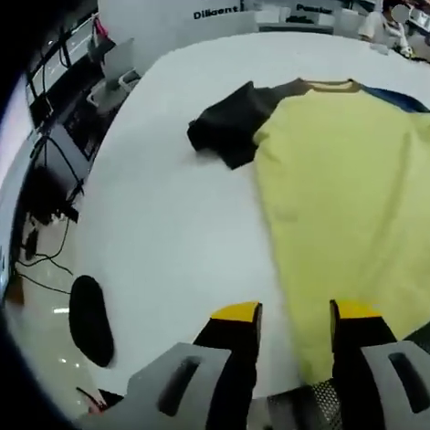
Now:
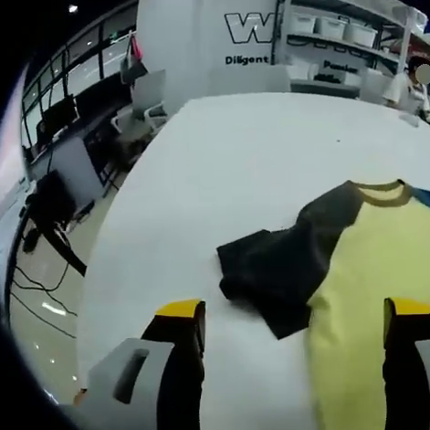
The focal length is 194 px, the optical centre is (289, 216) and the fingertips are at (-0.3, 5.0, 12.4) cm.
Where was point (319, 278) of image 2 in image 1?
[262, 120]
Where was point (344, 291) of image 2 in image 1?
[286, 132]
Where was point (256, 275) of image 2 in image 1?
[213, 116]
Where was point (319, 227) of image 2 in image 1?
[266, 95]
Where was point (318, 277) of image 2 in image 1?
[261, 119]
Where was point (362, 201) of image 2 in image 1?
[309, 88]
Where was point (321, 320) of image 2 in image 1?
[264, 145]
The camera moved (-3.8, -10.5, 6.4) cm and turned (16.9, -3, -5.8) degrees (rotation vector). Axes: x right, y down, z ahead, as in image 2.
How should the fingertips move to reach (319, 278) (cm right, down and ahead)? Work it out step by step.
Match in image 1: (262, 120)
Lens distortion: too large to triangulate
Depth by eye ≈ 16.5 cm
Right of the camera ≈ 2.7 cm
Down from the camera ≈ 5.6 cm
From the fingertips = (right, down, depth) - fingertips = (2.7, 5.6, 16.5) - (-0.3, 5.0, 12.4) = (3.0, 0.6, 4.1) cm
Would closing now pinch that exact spot? no
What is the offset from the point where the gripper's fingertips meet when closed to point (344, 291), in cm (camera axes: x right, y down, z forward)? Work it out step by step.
Match in image 1: (286, 132)
Lens distortion: too large to triangulate
Depth by eye ≈ 17.1 cm
Right of the camera ≈ 5.3 cm
Down from the camera ≈ 7.3 cm
From the fingertips = (right, down, depth) - fingertips = (5.3, 7.3, 17.1) - (-0.3, 5.0, 12.4) = (5.6, 2.3, 4.7) cm
Would closing now pinch that exact spot? no
